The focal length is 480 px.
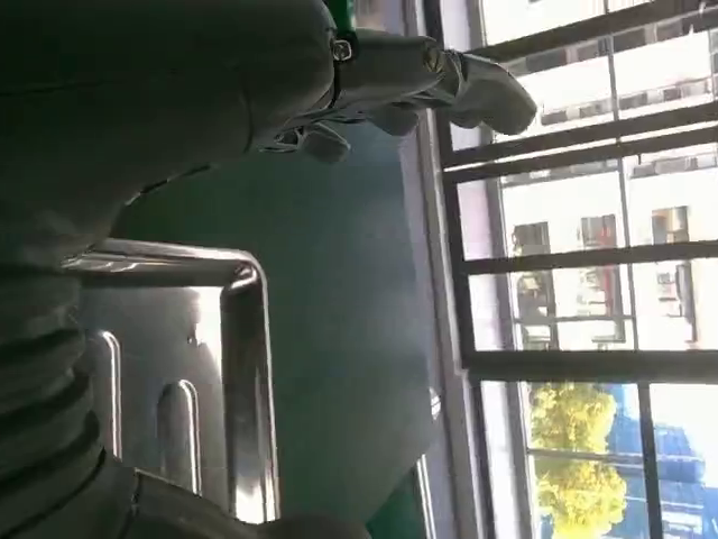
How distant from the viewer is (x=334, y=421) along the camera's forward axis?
0.486 meters

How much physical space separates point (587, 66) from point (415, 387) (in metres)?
2.451

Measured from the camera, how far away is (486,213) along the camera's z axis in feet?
8.840

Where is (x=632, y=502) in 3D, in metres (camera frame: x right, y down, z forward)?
(1.259, 1.075, 2.130)

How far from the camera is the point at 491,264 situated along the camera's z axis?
2.663m

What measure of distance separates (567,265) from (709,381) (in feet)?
2.681

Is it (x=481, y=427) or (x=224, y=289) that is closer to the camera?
(x=224, y=289)

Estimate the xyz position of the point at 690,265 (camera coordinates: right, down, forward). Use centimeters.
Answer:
(157.1, -1.8, 218.7)

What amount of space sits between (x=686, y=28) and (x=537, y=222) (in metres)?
1.152

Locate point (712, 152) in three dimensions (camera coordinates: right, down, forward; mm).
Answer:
(1704, -565, 2213)

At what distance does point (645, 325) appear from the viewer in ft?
7.393

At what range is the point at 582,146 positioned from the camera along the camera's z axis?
2.469 metres

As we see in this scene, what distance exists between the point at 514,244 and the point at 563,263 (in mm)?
289

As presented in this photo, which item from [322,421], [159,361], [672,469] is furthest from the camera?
[672,469]

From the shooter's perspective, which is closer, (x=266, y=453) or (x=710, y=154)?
(x=266, y=453)

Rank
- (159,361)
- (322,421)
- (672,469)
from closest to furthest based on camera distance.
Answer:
(159,361)
(322,421)
(672,469)

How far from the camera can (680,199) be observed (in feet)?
7.431

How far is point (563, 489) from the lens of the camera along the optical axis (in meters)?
2.299

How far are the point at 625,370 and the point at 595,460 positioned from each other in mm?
471

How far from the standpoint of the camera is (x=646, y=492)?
2.102 m

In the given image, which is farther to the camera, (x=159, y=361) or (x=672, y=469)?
(x=672, y=469)

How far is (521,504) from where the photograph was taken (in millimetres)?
2395

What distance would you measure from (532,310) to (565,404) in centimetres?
50.9
